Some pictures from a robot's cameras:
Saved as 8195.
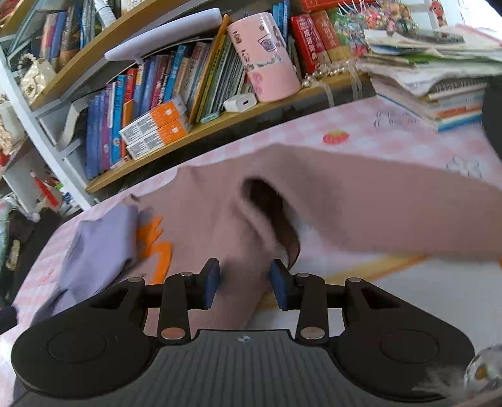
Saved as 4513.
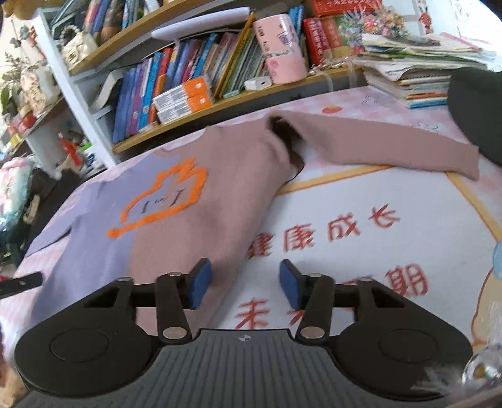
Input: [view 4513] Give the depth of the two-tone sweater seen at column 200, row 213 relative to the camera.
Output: About 22.7 centimeters
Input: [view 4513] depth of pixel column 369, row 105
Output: About 34.4 centimeters
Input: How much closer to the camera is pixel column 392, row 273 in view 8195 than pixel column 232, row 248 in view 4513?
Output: 3.7 centimeters
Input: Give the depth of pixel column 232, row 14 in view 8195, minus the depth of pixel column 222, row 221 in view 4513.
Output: 18.6 centimeters
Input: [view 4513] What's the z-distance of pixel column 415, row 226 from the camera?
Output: About 15.0 centimeters
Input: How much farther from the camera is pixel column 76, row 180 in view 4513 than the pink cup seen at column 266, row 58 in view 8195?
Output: 34.2 centimeters
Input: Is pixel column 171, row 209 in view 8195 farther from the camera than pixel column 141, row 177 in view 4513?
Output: No
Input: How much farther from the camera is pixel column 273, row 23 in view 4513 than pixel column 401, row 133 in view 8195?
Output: 13.1 centimeters
